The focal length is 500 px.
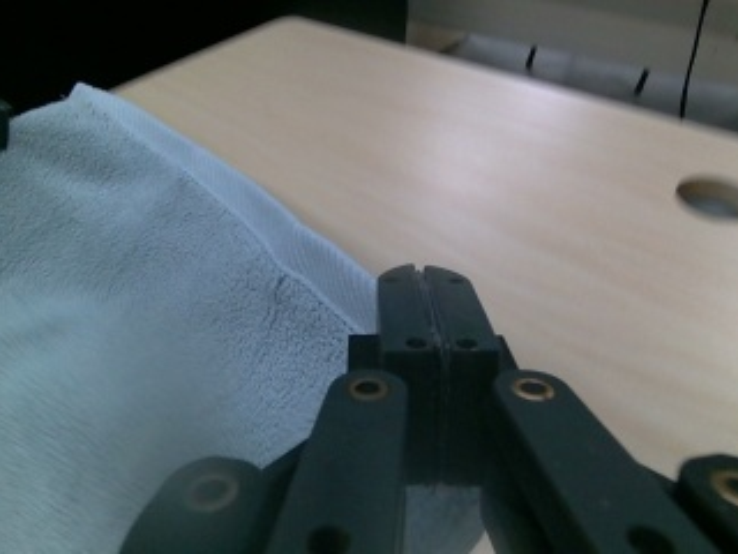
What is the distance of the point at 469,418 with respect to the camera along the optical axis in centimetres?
8.2

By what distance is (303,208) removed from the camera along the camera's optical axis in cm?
39.2

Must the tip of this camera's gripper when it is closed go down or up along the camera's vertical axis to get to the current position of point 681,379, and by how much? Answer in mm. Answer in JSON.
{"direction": "down", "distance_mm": 47}

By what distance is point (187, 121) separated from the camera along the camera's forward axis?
0.515 m

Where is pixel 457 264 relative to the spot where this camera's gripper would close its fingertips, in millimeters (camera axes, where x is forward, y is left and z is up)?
(220, -49, 15)

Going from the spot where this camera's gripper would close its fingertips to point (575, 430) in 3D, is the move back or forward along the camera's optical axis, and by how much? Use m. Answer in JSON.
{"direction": "back", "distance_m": 0.051}

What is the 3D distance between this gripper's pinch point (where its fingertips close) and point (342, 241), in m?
0.251

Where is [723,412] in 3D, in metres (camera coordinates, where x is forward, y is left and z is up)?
(0.243, -0.174, -0.066)

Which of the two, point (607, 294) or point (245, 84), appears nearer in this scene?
point (607, 294)

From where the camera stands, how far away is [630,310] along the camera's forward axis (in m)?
0.291

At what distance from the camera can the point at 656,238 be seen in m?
0.330

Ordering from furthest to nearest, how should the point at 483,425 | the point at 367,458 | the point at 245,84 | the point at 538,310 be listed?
the point at 245,84 → the point at 538,310 → the point at 483,425 → the point at 367,458

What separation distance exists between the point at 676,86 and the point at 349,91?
45.84 inches

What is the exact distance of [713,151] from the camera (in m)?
0.390

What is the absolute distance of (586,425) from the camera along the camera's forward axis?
0.205 ft

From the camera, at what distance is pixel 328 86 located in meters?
0.540

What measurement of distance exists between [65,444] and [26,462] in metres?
0.017

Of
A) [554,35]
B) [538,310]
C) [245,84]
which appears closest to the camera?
[538,310]

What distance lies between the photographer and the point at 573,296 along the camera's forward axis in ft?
0.995

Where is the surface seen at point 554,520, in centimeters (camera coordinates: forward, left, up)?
(5.3, -2.0, -2.6)

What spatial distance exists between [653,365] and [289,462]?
259 millimetres

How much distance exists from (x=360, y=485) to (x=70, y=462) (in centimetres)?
21.6

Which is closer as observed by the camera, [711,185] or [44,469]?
[44,469]

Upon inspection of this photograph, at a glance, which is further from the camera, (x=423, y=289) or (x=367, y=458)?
(x=423, y=289)

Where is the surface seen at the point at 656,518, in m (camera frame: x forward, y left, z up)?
(0.049, -0.028, -0.024)

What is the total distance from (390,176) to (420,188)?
30 millimetres

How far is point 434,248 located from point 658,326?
14.4 cm
